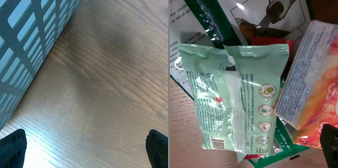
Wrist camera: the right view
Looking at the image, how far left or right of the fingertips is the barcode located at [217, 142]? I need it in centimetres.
2.5 cm left.

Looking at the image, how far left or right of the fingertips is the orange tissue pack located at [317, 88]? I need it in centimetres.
5.1 cm right.

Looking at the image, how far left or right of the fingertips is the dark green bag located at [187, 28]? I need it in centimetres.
4.2 cm left.

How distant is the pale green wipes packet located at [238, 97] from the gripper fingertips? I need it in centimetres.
About 3.5 cm.

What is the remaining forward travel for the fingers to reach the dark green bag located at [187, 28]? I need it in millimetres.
About 52 mm.

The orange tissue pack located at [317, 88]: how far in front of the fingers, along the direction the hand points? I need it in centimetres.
About 1.8 cm.

